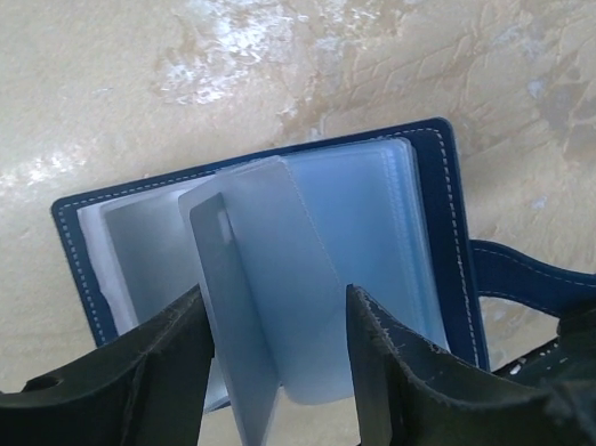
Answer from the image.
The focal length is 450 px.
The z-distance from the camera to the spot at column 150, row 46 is 6.6 inches.
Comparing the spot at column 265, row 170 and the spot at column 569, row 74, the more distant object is the spot at column 569, row 74.
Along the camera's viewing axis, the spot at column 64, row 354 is 7.1 inches out.
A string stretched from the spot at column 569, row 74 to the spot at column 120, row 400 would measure 8.8 inches.
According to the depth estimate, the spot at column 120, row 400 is 2.7 inches from the camera.
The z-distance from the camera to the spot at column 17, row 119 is 6.5 inches.
